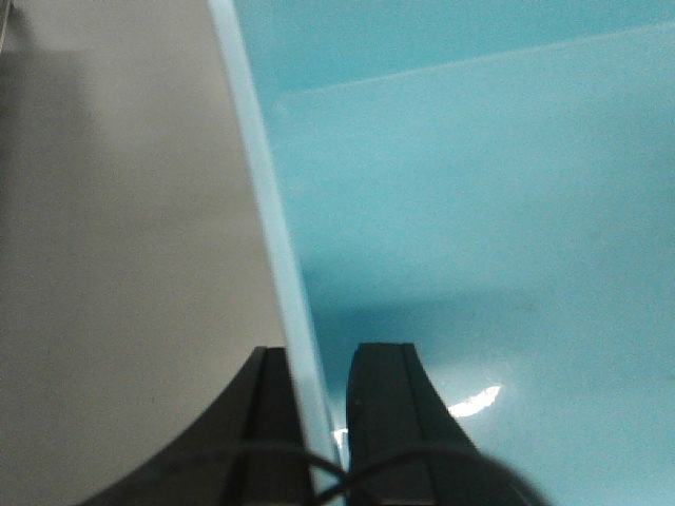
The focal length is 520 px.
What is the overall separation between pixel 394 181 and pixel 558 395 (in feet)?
0.299

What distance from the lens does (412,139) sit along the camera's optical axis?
195mm

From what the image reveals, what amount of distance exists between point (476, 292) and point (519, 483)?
6.1 cm

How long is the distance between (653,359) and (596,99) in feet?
0.326

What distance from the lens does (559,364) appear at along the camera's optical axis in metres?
0.178

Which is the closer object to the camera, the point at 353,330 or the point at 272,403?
the point at 272,403

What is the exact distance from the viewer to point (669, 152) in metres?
0.205

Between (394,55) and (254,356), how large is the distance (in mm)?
127

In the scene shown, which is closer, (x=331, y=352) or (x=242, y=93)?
(x=242, y=93)

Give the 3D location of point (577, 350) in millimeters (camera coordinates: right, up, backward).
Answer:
(87, -42, -181)

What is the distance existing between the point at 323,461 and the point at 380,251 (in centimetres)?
11.5

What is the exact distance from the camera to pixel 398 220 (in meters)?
0.188

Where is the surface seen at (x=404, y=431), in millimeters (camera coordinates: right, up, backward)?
(12, -30, -77)

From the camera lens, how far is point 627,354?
0.598 feet

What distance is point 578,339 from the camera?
182mm

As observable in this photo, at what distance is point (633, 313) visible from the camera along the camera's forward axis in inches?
7.42

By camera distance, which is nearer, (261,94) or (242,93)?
(242,93)

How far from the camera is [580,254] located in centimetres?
19.4

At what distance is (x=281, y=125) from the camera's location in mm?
191

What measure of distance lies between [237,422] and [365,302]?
0.342 feet

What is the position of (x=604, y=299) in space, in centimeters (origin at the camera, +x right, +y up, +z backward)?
(10.1, -2.5, -18.9)
